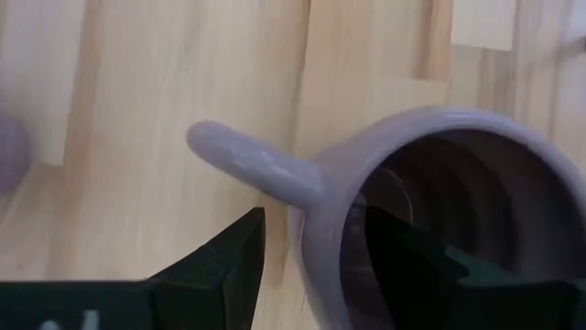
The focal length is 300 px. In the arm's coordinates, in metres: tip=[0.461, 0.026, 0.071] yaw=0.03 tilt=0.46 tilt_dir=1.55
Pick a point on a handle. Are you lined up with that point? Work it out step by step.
Handle: at (287, 178)
Spot straight below the gripper: (319, 217)
Error right in the picture ≈ -0.013 m
Error up in the picture ≈ 0.012 m
Picture right, in the arm's axes = (cos(yaw), sin(yaw)) = (cos(0.03), sin(0.03)) = (1.000, 0.030)
Picture up, in the arm's axes = (-sin(yaw), cos(yaw)) = (-0.030, 1.000)
Move = error right · picture right + error up · picture up = -0.013 · (1.000, 0.030) + 0.012 · (-0.030, 1.000) = (-0.013, 0.012) m
New position = tip + move = (0.461, 0.026) + (-0.013, 0.012) = (0.448, 0.038) m
Distance to move = √((-0.013)² + 0.012²) = 0.018 m
Lined up (within 0.02 m)? 0.018 < 0.02, so yes
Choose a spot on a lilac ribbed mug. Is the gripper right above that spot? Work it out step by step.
Lilac ribbed mug: at (446, 164)
Spot straight below the gripper: (319, 217)
Error right in the picture ≈ 0.057 m
Error up in the picture ≈ 0.021 m
Picture right, in the arm's axes = (cos(yaw), sin(yaw)) = (cos(0.03), sin(0.03)) = (1.000, 0.030)
Picture up, in the arm's axes = (-sin(yaw), cos(yaw)) = (-0.030, 1.000)
Move = error right · picture right + error up · picture up = 0.057 · (1.000, 0.030) + 0.021 · (-0.030, 1.000) = (0.056, 0.023) m
New position = tip + move = (0.461, 0.026) + (0.056, 0.023) = (0.517, 0.049) m
Distance to move = √(0.056² + 0.023²) = 0.061 m
Lined up (within 0.02 m)? 0.061 ≥ 0.02, so no
